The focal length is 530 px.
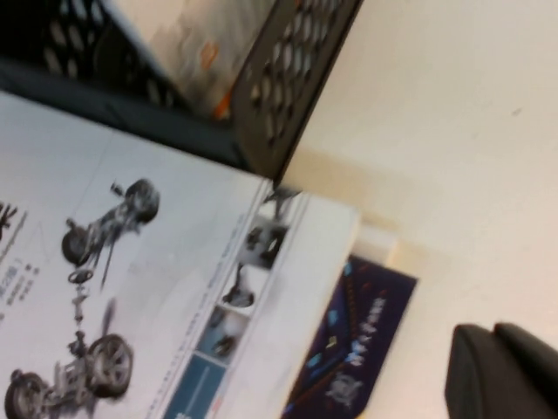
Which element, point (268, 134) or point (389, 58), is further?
point (389, 58)

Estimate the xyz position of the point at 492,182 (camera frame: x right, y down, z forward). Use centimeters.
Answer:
(12.7, -2.3, 31.5)

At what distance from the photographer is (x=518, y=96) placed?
1.069 feet

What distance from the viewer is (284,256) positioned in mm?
281

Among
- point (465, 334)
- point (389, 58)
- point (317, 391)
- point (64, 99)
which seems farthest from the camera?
point (389, 58)

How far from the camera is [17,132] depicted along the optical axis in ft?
1.136

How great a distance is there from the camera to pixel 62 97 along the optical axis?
30.8 centimetres

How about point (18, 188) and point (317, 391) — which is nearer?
point (317, 391)

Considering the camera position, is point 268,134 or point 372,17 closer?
point 268,134

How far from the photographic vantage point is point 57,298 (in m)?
0.306

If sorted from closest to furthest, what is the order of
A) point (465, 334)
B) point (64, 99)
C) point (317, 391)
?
1. point (465, 334)
2. point (317, 391)
3. point (64, 99)

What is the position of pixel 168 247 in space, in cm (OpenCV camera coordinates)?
(-6.1, 1.5, 29.9)

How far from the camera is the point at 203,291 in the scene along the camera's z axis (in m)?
0.286

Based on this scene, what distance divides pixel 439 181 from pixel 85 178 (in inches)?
8.52

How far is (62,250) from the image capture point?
315mm

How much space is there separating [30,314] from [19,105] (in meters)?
0.139

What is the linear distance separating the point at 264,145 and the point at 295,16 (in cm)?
7.0

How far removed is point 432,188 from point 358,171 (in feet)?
0.150

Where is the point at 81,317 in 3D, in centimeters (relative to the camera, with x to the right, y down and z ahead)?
(-10.9, 5.4, 29.9)

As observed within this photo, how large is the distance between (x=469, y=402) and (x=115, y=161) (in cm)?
27.0

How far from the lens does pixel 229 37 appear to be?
1.089 ft

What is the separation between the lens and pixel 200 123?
0.259 metres

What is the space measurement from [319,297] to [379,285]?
0.034 m
